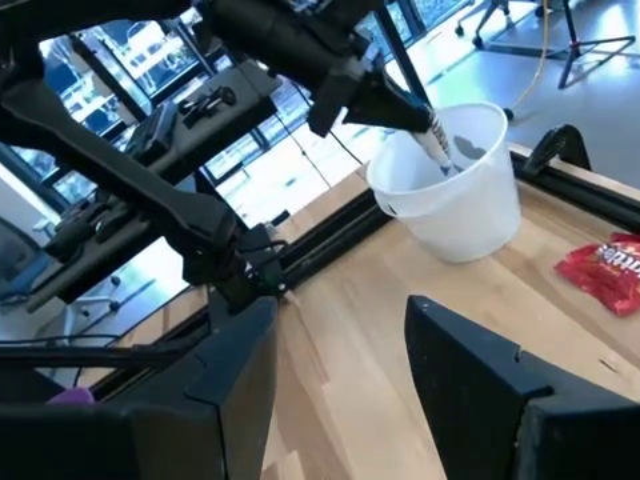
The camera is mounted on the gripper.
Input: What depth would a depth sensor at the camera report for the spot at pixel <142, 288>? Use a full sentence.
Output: The camera's distance to the spot at pixel <142, 288> comes out to 2.90 m.
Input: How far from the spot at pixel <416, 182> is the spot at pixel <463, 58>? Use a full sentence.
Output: The vector from the spot at pixel <463, 58> to the spot at pixel <416, 182> has a length of 2.87 m.
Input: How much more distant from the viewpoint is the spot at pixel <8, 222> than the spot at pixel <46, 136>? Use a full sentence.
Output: Behind the spot at pixel <46, 136>, at a greater camera distance, sits the spot at pixel <8, 222>, by 2.60 m.
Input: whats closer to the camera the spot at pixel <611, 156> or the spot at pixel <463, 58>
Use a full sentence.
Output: For the spot at pixel <611, 156> versus the spot at pixel <463, 58>, closer to the camera is the spot at pixel <611, 156>.
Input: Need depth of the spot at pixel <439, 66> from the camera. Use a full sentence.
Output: From the viewpoint of this photo, the spot at pixel <439, 66> is 3.09 m away.
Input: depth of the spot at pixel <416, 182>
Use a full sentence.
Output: The spot at pixel <416, 182> lies at roughly 0.52 m from the camera.
